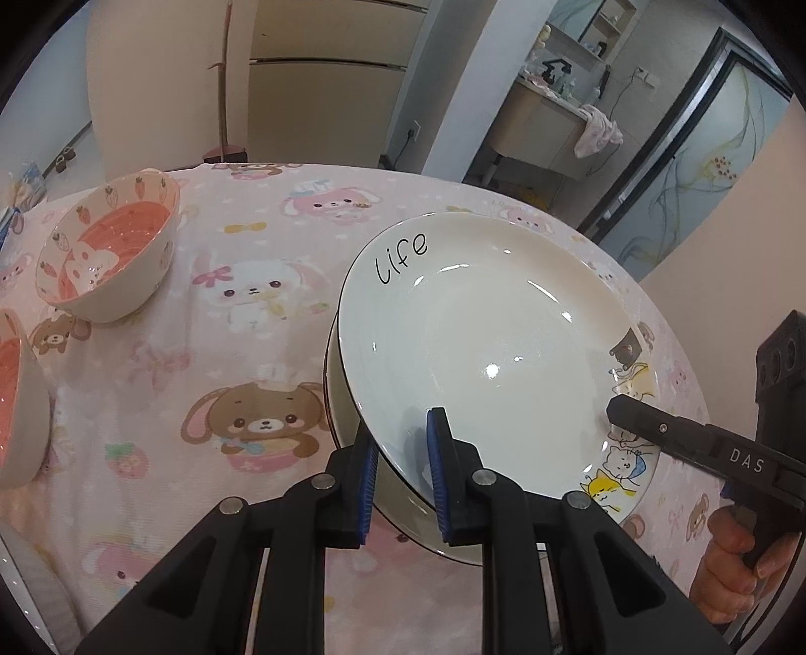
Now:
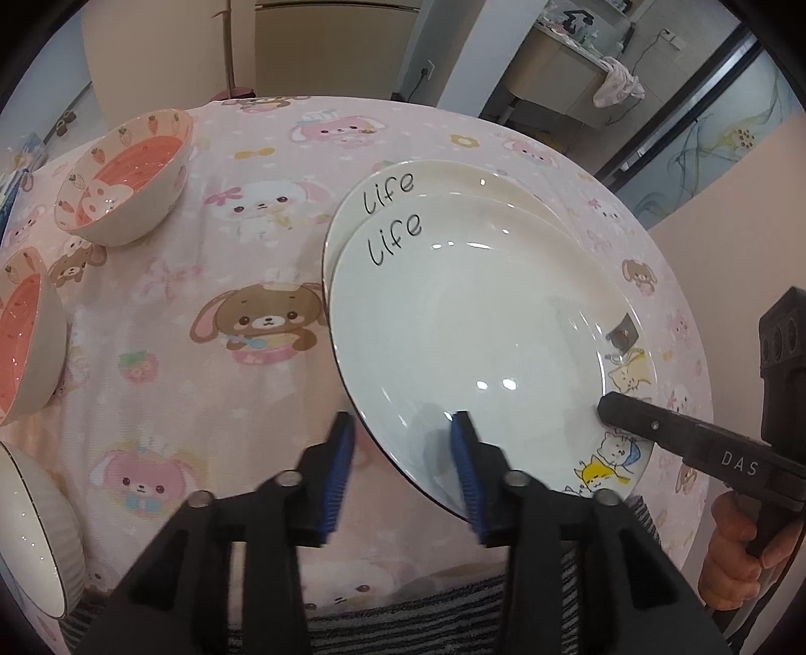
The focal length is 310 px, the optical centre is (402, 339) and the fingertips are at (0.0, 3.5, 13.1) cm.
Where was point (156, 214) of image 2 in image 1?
[142, 293]
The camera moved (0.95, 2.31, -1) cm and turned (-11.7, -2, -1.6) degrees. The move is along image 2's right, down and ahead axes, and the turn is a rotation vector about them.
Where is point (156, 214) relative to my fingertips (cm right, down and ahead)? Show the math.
Same point in image 1: (142, 293)
Lens distortion: too large to triangulate
Estimated depth: about 14.8 cm
Right of the camera: about -16.7 cm
Down from the camera: about -8.5 cm
Offset = (right, down, depth) - fingertips = (-16.7, -8.5, 14.8) - (0.0, 3.5, 13.1) = (-16.7, -12.0, 1.7) cm
Between the fingers? no
